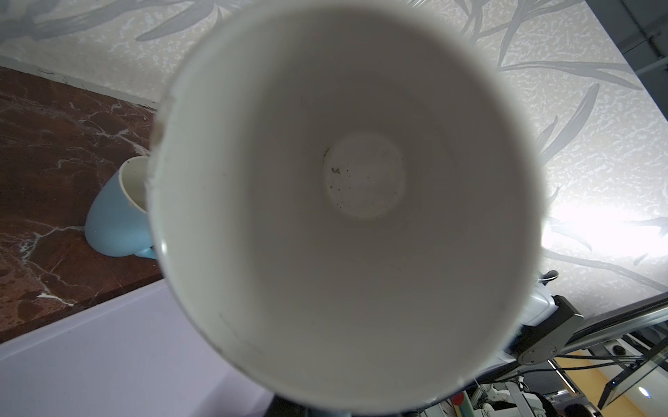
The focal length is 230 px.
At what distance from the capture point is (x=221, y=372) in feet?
1.055

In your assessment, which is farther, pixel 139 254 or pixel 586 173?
pixel 586 173

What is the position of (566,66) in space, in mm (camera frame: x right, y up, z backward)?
(633, 358, -633)

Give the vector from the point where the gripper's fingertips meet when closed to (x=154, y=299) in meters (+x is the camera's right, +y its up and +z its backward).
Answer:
(-0.226, -0.058, -0.203)

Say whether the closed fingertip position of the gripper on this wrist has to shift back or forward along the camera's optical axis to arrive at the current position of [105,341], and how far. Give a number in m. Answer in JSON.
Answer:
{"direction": "forward", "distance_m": 0.147}

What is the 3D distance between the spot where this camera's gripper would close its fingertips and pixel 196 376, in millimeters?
301

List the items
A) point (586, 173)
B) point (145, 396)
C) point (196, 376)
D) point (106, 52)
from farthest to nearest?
point (586, 173), point (106, 52), point (196, 376), point (145, 396)

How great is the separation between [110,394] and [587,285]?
1.047 metres

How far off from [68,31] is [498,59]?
0.934 m

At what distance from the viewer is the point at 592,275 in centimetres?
66.6

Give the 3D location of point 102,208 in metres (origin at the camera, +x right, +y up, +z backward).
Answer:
(-0.239, -0.001, -0.243)

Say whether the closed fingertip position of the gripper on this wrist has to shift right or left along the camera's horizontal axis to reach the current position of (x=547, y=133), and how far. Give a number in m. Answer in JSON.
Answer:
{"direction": "right", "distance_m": 0.609}

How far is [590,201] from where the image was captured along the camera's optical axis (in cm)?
64.9

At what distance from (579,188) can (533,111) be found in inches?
9.44

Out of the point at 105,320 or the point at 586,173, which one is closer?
the point at 105,320

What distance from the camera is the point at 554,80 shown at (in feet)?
2.114

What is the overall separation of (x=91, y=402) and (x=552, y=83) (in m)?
1.054

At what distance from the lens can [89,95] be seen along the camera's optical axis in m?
0.366

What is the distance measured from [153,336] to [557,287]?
97.6cm

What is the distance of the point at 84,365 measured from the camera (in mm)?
222

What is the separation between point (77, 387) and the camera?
21.2 centimetres

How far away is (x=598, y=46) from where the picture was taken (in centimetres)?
61.0

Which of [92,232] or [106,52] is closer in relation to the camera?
[92,232]

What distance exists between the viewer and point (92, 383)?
0.220m

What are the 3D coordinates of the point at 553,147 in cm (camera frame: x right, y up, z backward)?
(62.3, 16.1, -66.1)

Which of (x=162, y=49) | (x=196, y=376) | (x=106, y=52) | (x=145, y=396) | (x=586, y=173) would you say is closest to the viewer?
(x=145, y=396)

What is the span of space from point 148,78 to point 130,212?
14.09 inches
